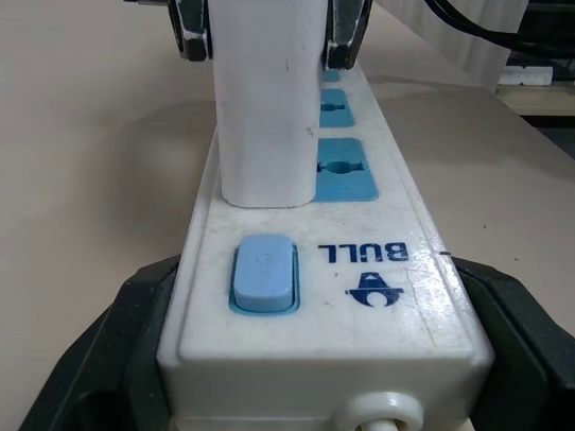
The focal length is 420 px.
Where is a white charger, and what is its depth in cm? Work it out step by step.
Position in the image: (266, 99)
Endpoints: (214, 95), (320, 95)
Size in the image = 320 - 214 = 106 px
Actual size: about 2.2 cm
Depth = focal length * actual size / size in the image = 420 * 2.2 / 106 = 8.7 cm
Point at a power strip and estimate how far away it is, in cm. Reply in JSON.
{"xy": [324, 300], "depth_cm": 7.7}
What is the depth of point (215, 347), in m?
0.07
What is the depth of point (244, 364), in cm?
6.9
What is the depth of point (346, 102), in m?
0.14
